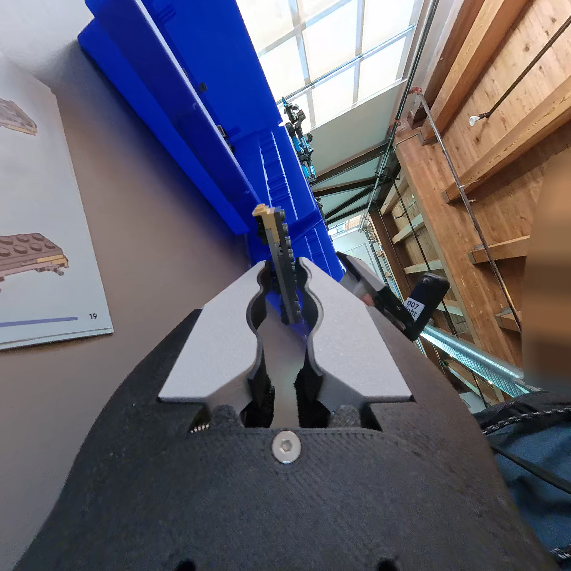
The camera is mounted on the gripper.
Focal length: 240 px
Of the surface at x=403, y=313 and the surface at x=293, y=80, which has the smaller depth?
Going with the surface at x=403, y=313.
Of the surface at x=151, y=256 and the surface at x=495, y=79, which has the smaller depth?
Going with the surface at x=151, y=256.
Of the surface at x=530, y=155 and the surface at x=332, y=387, which has the smaller depth?
Going with the surface at x=332, y=387.
Estimate how far from the lens the surface at x=24, y=290 is. A rough figure will do.
Roughly 8 cm.
How far is the surface at x=151, y=256 from the surface at x=403, y=313? A rough figure will do.
Close to 32 cm.
